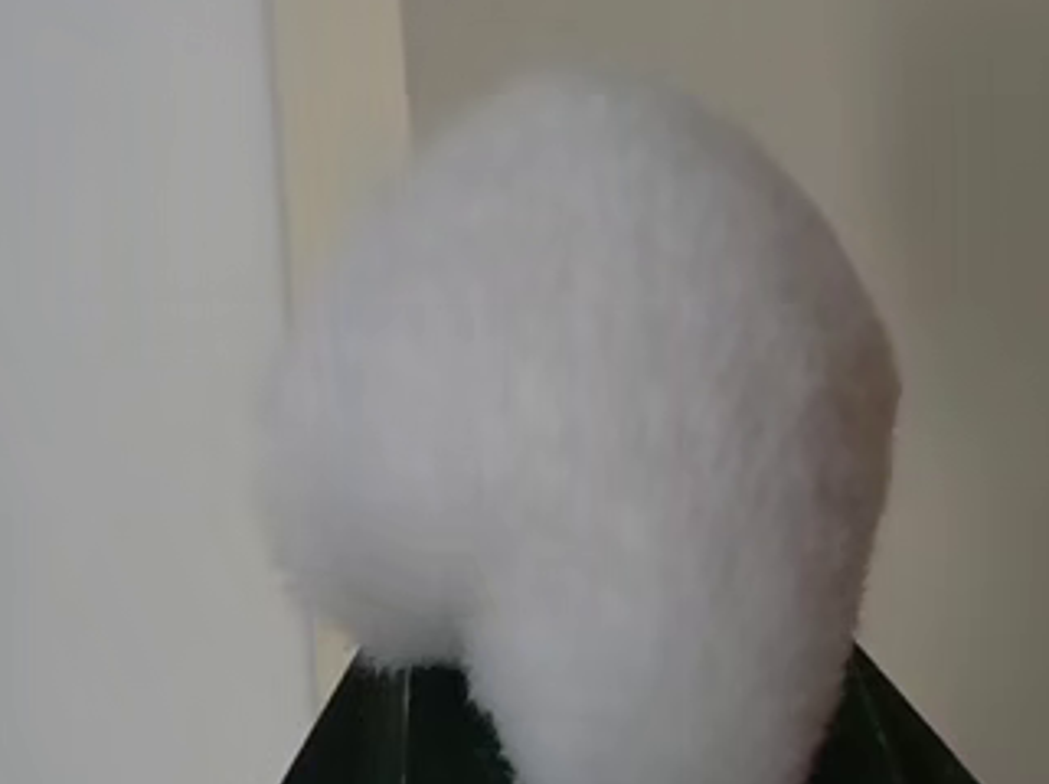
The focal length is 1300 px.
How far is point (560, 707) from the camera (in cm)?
6.1
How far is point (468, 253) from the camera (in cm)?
6.5
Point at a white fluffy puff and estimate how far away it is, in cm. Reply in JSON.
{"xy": [580, 419], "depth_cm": 5.9}
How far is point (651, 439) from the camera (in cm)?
5.9
